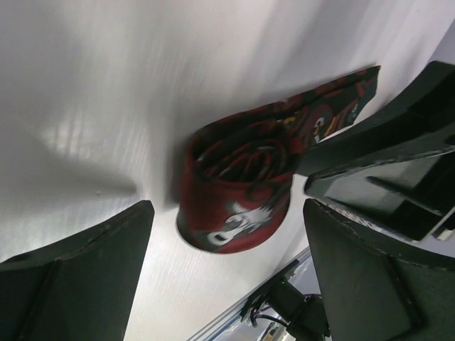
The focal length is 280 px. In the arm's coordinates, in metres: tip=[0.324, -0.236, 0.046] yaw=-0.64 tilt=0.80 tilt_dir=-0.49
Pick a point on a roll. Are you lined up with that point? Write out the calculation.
Roll: at (227, 214)
Where the gripper would land if it went straight down: (225, 202)
Error right in the image ~ -0.006 m
Error up in the image ~ 0.001 m
Image right, in the arm's axes = (cos(yaw), sin(yaw)) = (cos(-0.64), sin(-0.64)) = (0.802, -0.597)
Image up, in the arm's axes = (-sin(yaw), cos(yaw)) = (0.597, 0.802)
Move = error right * image right + error up * image up = -0.006 * (0.802, -0.597) + 0.001 * (0.597, 0.802) = (-0.004, 0.004) m
Target = tip + move = (0.324, -0.236) + (-0.004, 0.004) = (0.320, -0.232) m
Distance to move = sqrt((-0.004)**2 + 0.004**2) = 0.006 m
Lined up (within 0.02 m)? 0.006 < 0.02, so yes
